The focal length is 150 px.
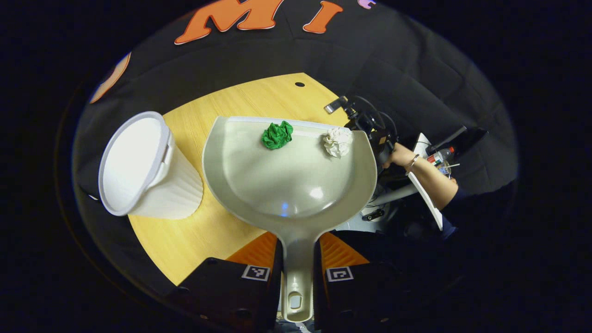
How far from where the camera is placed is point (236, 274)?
0.06m

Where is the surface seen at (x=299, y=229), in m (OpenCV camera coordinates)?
(0.004, 0.059, 0.118)

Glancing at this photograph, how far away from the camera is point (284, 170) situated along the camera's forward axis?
0.16 m

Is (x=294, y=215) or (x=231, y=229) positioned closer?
(x=294, y=215)

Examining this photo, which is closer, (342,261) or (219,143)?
(342,261)

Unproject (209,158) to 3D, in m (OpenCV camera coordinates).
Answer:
(-0.082, -0.012, 0.125)

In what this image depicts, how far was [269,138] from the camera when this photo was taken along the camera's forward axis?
0.512 ft

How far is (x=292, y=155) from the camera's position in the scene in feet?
0.53

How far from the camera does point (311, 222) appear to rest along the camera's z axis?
0.13 metres

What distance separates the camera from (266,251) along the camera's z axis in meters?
0.09

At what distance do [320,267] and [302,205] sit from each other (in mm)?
80

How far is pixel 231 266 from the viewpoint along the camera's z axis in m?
0.06

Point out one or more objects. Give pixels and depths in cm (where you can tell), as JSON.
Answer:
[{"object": "dustpan", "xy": [296, 185], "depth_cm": 15.4}, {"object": "white wad", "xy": [338, 141], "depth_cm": 16.1}, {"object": "bright green wad", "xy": [277, 135], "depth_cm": 15.4}, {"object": "bin", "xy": [152, 166]}]

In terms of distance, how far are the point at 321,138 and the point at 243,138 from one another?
9.1 cm

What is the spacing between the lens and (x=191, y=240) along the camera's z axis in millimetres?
209

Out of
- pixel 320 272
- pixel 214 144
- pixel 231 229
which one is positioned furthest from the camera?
pixel 231 229

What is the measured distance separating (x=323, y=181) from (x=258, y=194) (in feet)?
0.23

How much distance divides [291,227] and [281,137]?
10.4 cm
